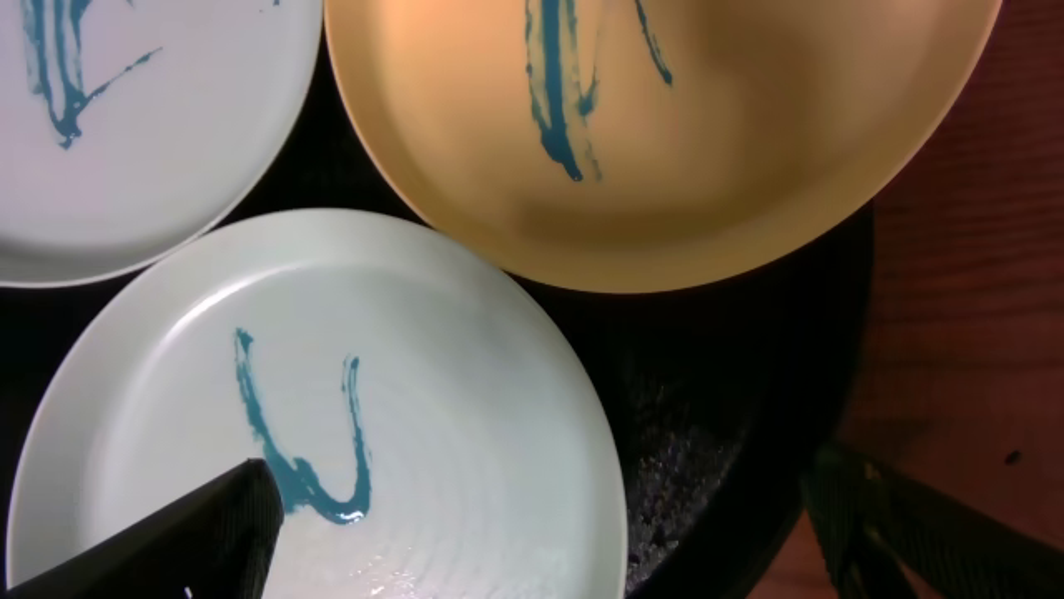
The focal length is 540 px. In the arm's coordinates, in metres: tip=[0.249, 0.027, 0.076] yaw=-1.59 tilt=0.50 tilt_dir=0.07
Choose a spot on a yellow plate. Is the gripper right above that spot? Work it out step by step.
Yellow plate: at (634, 142)
Where the gripper would land: (540, 425)
Error right in the image ≈ 0.028 m
Error up in the image ≈ 0.088 m
Image right, in the arm's axes = (cos(yaw), sin(yaw)) = (cos(-1.59), sin(-1.59)) = (-0.019, -1.000)
Image up, in the arm's axes = (-sin(yaw), cos(yaw)) = (1.000, -0.019)
Move = error right × image right + error up × image up = 0.028 × (-0.019, -1.000) + 0.088 × (1.000, -0.019) = (0.087, -0.030) m
Goal = tip + move = (0.249, 0.027) + (0.087, -0.030) = (0.336, -0.003) m
Length of the move = √(0.087² + (-0.030)²) = 0.092 m
Lined up (within 0.02 m)? 0.092 ≥ 0.02, so no
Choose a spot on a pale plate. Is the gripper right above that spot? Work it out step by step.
Pale plate: at (492, 523)
Where the gripper would land: (540, 425)
Error right in the image ≈ -0.015 m
Error up in the image ≈ -0.032 m
Image right, in the arm's axes = (cos(yaw), sin(yaw)) = (cos(-1.59), sin(-1.59)) = (-0.019, -1.000)
Image up, in the arm's axes = (-sin(yaw), cos(yaw)) = (1.000, -0.019)
Move = error right × image right + error up × image up = -0.015 × (-0.019, -1.000) + (-0.032) × (1.000, -0.019) = (-0.032, 0.016) m
Goal = tip + move = (0.249, 0.027) + (-0.032, 0.016) = (0.217, 0.043) m
Length of the move = √((-0.032)² + 0.016²) = 0.036 m
Lined up (within 0.02 m)? 0.036 ≥ 0.02, so no
